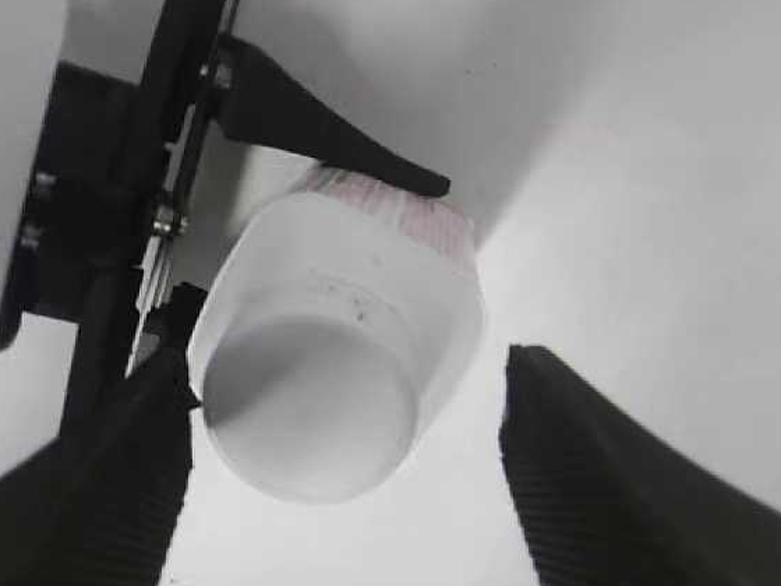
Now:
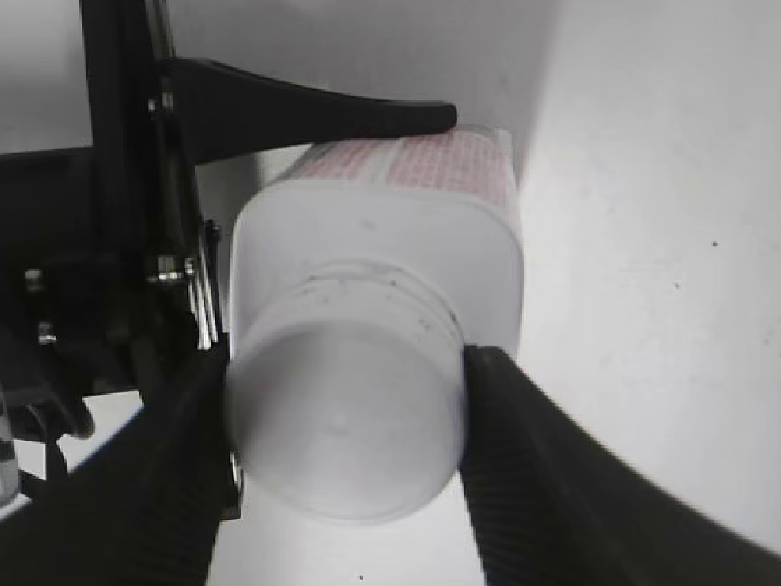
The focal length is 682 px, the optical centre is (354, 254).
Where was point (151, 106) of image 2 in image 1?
[203, 71]
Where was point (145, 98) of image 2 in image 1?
[200, 61]
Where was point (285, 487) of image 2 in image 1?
[238, 457]
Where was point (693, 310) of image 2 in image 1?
hidden
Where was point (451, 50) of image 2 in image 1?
[452, 139]
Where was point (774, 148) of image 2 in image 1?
[661, 326]
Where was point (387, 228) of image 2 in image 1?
[397, 270]
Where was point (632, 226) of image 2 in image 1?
[532, 344]
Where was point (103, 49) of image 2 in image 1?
[183, 4]
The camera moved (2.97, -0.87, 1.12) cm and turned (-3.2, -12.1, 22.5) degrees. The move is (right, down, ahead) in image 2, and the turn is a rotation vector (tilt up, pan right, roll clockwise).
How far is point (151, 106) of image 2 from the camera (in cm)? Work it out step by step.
In image 1: (203, 71)
Lens distortion: small
Corrected for the turn = (203, 71) rotated by (3.2, 12.1, -22.5) degrees = (281, 81)
Disparity in x = 281 - 151 = 130 px
Pixels from centre = 281 - 354 = -73 px
Depth = (focal length * move right - pixels from centre * move ahead) / disparity = (682 * 2.97 - (-73) * 1.12) / 130 = (2025.54 - (-81.76)) / 130 = 2107.3 / 130 = 16.2 cm
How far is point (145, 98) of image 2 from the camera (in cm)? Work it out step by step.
In image 1: (200, 61)
Lens distortion: small
Corrected for the turn = (200, 61) rotated by (3.2, 12.1, -22.5) degrees = (274, 73)
Disparity in x = 274 - 145 = 129 px
Pixels from centre = 274 - 354 = -80 px
Depth = (focal length * move right - pixels from centre * move ahead) / disparity = (682 * 2.97 - (-80) * 1.12) / 129 = (2025.54 - (-89.6)) / 129 = 2115.14 / 129 = 16.4 cm
